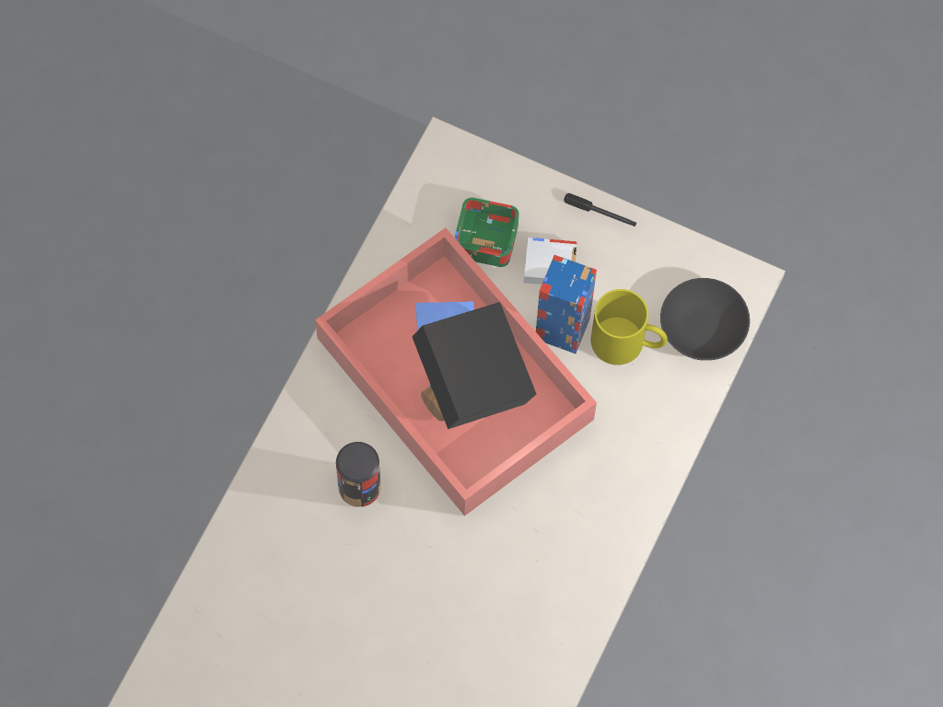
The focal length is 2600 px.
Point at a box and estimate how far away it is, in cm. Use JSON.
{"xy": [473, 365], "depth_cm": 400.3}
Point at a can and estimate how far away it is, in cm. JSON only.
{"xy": [358, 474], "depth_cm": 394.0}
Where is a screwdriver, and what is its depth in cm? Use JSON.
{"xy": [590, 206], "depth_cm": 423.3}
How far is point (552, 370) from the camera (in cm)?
409.2
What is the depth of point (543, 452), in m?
4.062
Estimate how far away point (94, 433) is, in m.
4.824
